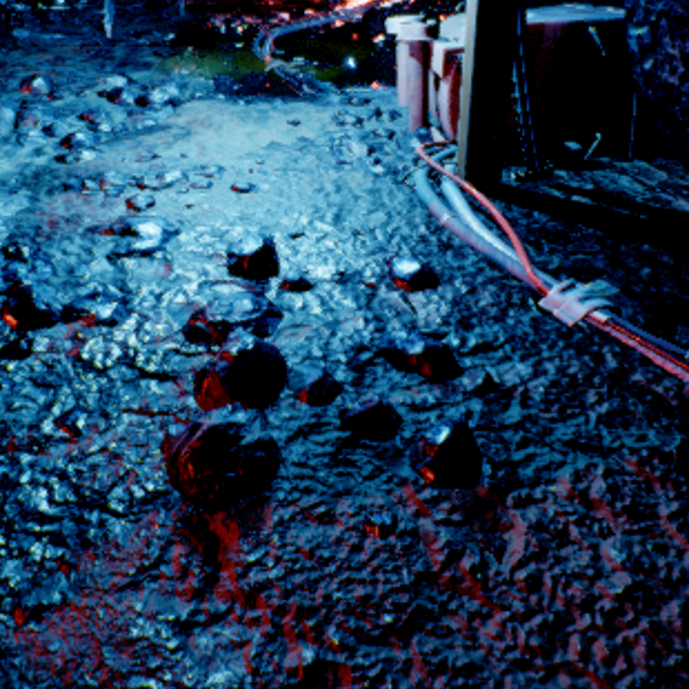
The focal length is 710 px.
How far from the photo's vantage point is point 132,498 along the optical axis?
6.12 ft

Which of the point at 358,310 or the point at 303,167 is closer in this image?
the point at 358,310

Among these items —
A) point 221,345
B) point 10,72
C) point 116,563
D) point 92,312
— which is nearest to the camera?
point 116,563

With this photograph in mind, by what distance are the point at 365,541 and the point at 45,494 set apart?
0.80 meters

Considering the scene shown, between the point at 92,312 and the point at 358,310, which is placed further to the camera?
the point at 358,310

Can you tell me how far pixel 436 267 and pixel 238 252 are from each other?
32.1 inches

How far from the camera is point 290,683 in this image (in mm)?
1548

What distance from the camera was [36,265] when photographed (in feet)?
8.73

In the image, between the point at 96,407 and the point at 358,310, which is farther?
the point at 358,310

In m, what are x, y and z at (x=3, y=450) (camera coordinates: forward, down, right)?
(1.92, 0.27, -0.92)

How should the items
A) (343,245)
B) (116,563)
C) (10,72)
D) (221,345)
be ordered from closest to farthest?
(116,563) → (221,345) → (343,245) → (10,72)

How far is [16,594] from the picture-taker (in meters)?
1.62

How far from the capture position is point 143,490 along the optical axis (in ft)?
6.21

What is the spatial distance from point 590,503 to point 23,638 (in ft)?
4.57

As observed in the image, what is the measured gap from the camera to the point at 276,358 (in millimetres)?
2252

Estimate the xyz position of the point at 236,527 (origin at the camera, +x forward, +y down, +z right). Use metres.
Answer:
(1.82, 0.42, -0.27)

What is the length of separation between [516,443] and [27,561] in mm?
1332

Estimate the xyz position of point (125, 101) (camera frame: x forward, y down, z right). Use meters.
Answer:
(4.81, -1.77, -1.60)

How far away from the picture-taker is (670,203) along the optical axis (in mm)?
3793

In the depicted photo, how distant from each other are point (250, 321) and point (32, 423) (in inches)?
30.4

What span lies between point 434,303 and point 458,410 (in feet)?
1.95

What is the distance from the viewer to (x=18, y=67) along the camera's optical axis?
208 inches

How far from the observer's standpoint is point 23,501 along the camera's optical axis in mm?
1810
